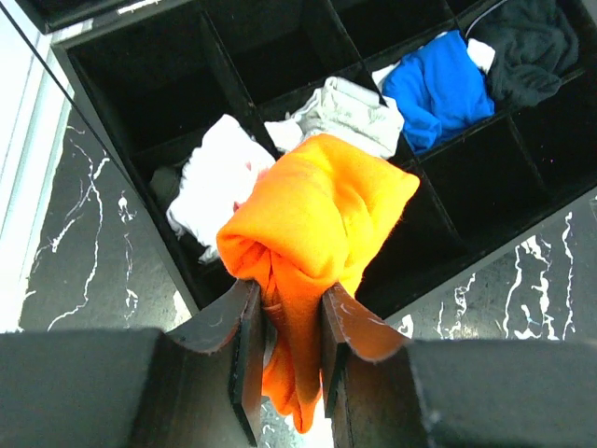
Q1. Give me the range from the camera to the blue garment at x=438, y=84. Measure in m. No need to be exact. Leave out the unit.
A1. 0.26

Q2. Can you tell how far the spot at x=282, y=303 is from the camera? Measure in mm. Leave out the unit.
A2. 114

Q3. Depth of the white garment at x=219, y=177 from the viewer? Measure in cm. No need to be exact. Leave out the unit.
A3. 24

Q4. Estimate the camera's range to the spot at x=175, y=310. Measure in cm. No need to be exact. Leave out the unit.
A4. 27

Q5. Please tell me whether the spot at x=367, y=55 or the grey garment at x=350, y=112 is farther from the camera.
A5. spot at x=367, y=55

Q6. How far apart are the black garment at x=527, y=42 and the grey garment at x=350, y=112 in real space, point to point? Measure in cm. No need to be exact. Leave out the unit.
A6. 15

